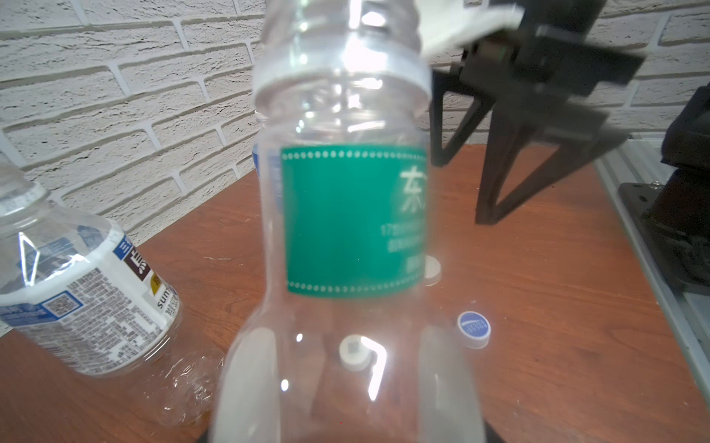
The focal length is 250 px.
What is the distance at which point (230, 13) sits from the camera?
568 mm

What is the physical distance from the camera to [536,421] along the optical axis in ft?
0.620

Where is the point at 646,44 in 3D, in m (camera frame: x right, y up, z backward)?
(0.499, 0.292, -0.420)

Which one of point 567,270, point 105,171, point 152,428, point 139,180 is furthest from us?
point 139,180

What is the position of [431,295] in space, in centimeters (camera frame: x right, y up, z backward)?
(9.3, -7.2, -28.4)

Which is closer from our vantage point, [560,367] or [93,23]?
[560,367]

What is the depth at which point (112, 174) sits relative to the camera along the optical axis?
439mm

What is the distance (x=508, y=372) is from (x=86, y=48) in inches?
27.11

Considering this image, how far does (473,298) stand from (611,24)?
0.525 m

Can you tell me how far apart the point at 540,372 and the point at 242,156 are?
2.289ft

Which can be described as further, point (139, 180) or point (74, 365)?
point (139, 180)

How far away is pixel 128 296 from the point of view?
0.147m

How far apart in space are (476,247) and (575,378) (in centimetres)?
15.7

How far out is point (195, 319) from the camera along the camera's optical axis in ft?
1.017

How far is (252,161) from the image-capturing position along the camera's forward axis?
687 mm

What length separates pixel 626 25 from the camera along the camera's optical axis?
0.417 m

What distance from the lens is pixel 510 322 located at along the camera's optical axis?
24.9 centimetres

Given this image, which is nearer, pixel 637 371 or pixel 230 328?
pixel 637 371

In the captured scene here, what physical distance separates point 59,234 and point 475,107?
0.800 ft

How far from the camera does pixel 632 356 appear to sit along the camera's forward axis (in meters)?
0.212

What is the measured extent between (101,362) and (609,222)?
537 millimetres

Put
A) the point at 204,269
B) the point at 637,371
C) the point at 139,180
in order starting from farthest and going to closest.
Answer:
the point at 139,180
the point at 204,269
the point at 637,371

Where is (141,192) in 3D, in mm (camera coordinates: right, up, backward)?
(-401, 66, -479)
